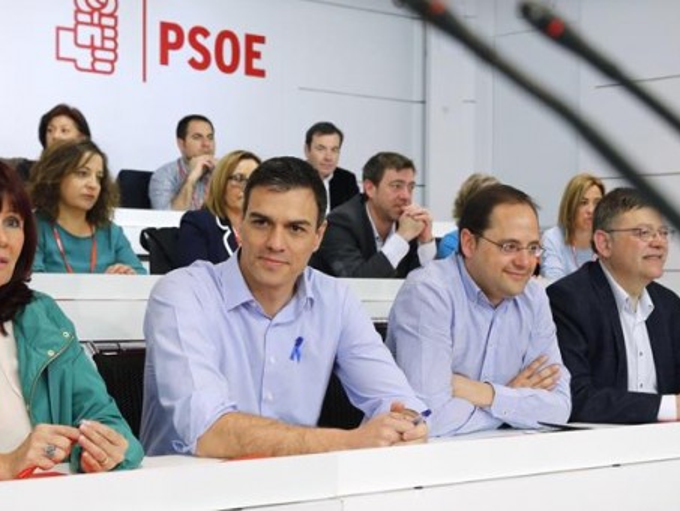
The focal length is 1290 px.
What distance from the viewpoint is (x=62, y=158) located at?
3296 millimetres

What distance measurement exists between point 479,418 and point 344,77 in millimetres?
5623

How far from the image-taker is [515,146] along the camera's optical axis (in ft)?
20.1

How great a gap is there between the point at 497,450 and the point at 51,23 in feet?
17.7

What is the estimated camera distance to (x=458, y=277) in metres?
2.35

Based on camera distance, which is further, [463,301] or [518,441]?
[463,301]

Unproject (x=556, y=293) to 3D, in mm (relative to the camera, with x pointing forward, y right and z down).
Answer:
(2565, 427, 76)

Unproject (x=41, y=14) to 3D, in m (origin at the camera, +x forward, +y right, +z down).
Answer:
(6.31, -1.47, -1.19)

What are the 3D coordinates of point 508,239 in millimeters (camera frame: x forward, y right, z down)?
(2328, 302, -28)

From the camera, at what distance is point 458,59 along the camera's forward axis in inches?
21.6

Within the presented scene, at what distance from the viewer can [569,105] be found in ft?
1.51

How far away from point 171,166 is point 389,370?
3.58 meters

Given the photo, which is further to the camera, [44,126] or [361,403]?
[44,126]

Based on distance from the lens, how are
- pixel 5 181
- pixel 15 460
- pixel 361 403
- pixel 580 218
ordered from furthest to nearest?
1. pixel 580 218
2. pixel 361 403
3. pixel 5 181
4. pixel 15 460

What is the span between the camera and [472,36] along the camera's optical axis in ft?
1.55

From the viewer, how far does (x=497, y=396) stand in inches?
85.3

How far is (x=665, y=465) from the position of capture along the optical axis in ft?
4.88

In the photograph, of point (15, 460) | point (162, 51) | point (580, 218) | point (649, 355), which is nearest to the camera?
point (15, 460)

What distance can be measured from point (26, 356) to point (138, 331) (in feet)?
2.62

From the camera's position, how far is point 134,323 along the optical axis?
2.45 meters

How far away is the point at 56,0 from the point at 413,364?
15.3ft

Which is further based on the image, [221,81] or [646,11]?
[221,81]

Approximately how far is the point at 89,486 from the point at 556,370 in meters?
1.38
